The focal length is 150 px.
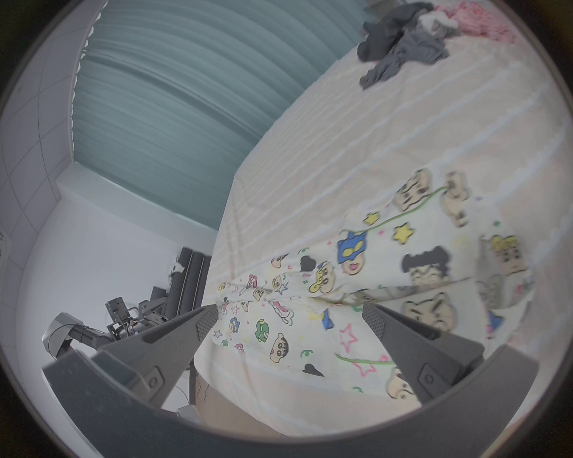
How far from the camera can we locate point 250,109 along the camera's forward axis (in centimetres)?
113.3

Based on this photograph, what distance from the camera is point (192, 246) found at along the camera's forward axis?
2.008 meters

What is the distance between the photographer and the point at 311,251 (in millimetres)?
251

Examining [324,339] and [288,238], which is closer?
[324,339]

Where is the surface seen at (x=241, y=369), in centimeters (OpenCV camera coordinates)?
(-9.9, 30.9, 26.3)

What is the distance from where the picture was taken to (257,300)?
284 mm

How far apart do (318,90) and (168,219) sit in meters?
2.315

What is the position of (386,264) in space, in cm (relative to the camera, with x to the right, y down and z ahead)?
(9.8, 3.3, 13.3)

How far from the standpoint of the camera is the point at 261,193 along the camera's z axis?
56.8cm

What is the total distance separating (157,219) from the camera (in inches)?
69.83

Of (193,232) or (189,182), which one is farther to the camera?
(193,232)

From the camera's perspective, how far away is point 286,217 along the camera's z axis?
14.47 inches

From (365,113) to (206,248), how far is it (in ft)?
7.743

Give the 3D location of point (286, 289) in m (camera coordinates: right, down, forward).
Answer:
(0.000, 0.090, 0.227)

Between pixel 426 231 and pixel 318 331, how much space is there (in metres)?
0.170

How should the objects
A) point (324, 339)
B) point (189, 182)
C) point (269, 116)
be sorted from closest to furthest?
point (324, 339) → point (269, 116) → point (189, 182)

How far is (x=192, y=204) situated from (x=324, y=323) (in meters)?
2.271

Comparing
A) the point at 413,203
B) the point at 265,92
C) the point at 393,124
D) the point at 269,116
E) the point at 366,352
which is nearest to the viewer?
the point at 366,352

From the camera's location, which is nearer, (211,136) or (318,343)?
(318,343)

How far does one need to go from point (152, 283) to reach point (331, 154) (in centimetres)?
233.6

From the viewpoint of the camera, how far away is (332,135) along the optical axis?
35.5 cm

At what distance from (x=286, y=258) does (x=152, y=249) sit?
2252 mm

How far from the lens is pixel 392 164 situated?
19.4 cm
